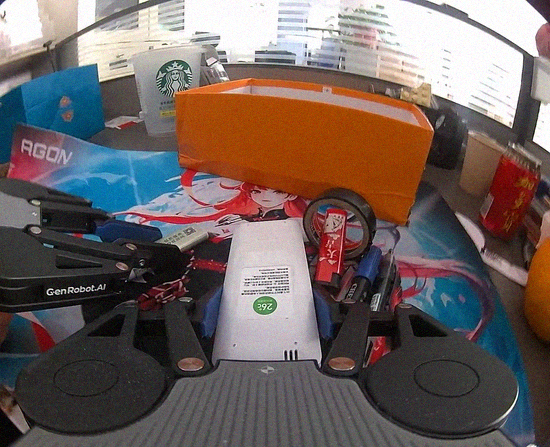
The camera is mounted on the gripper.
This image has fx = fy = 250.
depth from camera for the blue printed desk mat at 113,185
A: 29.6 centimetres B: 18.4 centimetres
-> A: 29.6 centimetres
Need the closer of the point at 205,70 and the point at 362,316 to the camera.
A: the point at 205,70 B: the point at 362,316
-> B: the point at 362,316
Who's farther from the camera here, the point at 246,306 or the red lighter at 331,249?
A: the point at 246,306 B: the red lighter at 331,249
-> B: the red lighter at 331,249
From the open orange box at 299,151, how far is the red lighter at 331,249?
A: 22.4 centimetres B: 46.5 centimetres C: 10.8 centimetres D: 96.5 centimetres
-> C: 10.8 centimetres
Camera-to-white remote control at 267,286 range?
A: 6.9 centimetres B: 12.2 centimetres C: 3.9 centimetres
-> B: 12.2 centimetres
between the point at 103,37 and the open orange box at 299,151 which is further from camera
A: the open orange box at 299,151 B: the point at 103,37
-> B: the point at 103,37
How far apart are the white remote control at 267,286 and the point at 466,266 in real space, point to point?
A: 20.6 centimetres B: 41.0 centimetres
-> A: 20.6 centimetres
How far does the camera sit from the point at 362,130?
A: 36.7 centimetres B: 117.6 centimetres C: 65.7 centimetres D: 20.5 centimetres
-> D: 20.5 centimetres
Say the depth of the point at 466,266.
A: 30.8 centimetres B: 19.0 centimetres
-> B: 19.0 centimetres
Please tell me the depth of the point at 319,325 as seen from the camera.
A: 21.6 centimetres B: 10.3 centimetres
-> B: 10.3 centimetres
